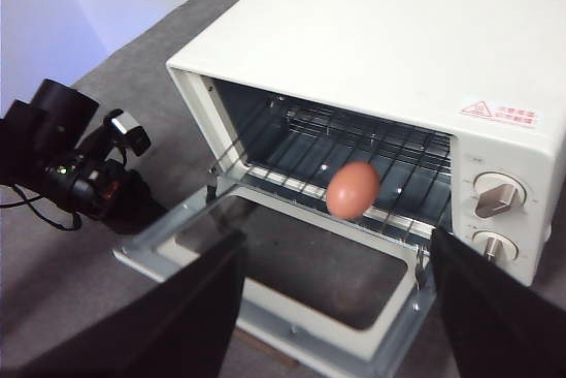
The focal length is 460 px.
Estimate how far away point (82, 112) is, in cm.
49.4
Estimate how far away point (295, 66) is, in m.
0.407
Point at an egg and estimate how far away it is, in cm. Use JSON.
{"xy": [352, 192], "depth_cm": 41.5}
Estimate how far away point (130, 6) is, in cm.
124.7
